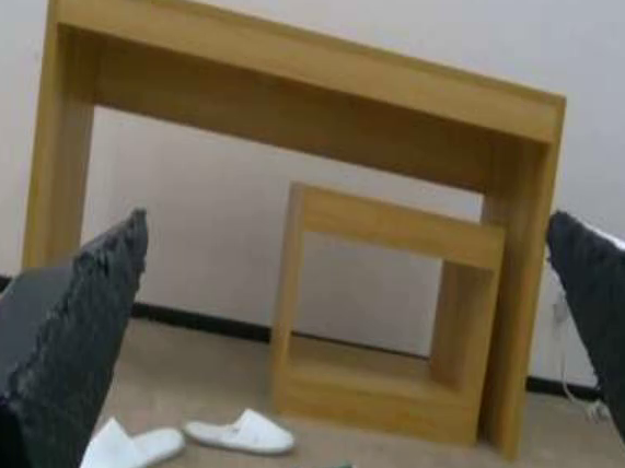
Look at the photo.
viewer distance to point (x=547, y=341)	2.14 meters.
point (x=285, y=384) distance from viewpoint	1.40 meters.
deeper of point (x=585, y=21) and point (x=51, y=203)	Point (x=585, y=21).
